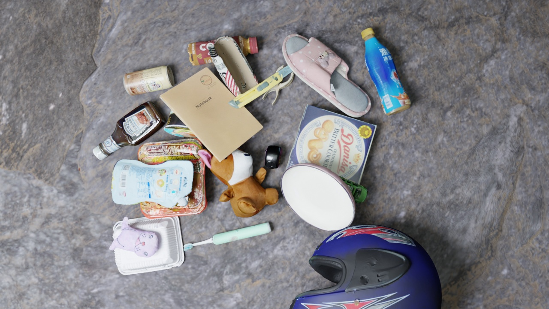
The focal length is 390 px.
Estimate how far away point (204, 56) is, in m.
0.974
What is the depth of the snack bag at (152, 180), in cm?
91.8
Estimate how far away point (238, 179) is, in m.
0.878
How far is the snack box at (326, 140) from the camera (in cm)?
96.9
